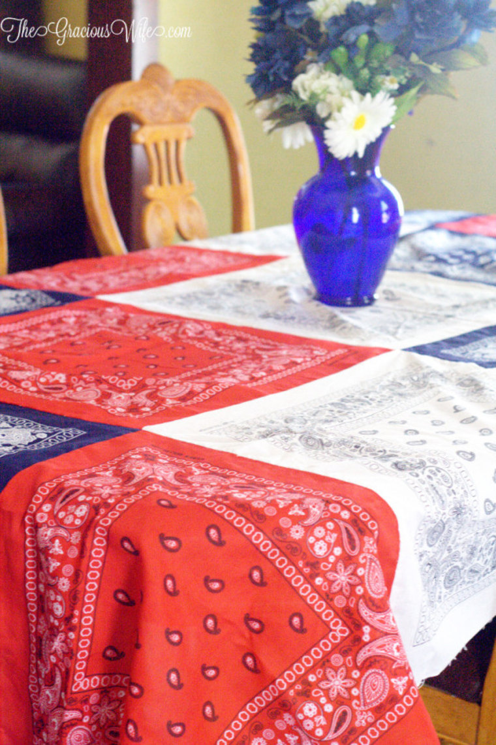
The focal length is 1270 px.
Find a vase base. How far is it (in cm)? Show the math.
Location: (346, 300)
Endpoints: (315, 299), (374, 301)
Size in the image = √((374 - 315)² + (301 - 299)²) = 59 px
Real size ≈ 7.3 cm
Distance = focal length × real size / size in the image = 1270 × 7.3 / 59 = 157.1 cm
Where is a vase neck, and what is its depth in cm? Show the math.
Location: (354, 159)
Endpoints: (317, 152), (379, 158)
Size in the image = √((379 - 317)² + (158 - 152)²) = 62 px
Real size ≈ 7.5 cm
Distance = focal length × real size / size in the image = 1270 × 7.5 / 62 = 153.6 cm
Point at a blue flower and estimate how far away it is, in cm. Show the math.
Location: (275, 61)
Endpoints: (258, 96), (290, 30)
Size in the image = √((290 - 258)² + (96 - 30)²) = 73 px
Real size ≈ 8.8 cm
Distance = focal length × real size / size in the image = 1270 × 8.8 / 73 = 153.1 cm
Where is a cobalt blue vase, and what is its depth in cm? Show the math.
Location: (346, 224)
Endpoints: (344, 305), (349, 157)
Size in the image = √((349 - 344)² + (305 - 157)²) = 148 px
Real size ≈ 17.8 cm
Distance = focal length × real size / size in the image = 1270 × 17.8 / 148 = 152.7 cm
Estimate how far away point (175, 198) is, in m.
2.06
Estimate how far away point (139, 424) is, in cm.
115.1
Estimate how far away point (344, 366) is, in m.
1.31
